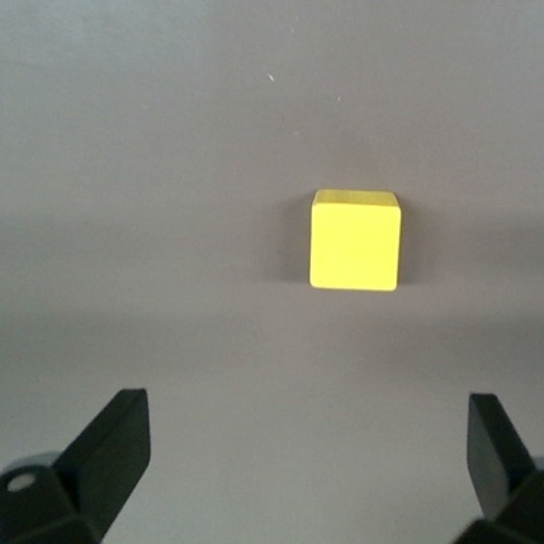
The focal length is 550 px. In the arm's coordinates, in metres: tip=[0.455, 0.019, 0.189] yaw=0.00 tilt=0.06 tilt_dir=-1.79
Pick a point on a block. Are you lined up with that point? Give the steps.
Block: at (353, 241)
Going straight down, the gripper lands at: (330, 271)
Gap right in the picture ≈ 0.013 m
Gap up in the picture ≈ 0.017 m
Picture right, in the arm's axes = (cos(yaw), sin(yaw)) = (cos(0.00), sin(0.00)) = (1.000, 0.000)
Picture up, in the arm's axes = (-sin(yaw), cos(yaw)) = (0.000, 1.000)
Move = gap right · picture right + gap up · picture up = 0.013 · (1.000, 0.000) + 0.017 · (0.000, 1.000) = (0.013, 0.017) m
Target = tip + move = (0.455, 0.019) + (0.013, 0.017) = (0.468, 0.036) m
Length of the move = √(0.013² + 0.017²) = 0.021 m
Lined up (within 0.02 m)? 0.021 ≥ 0.02, so no
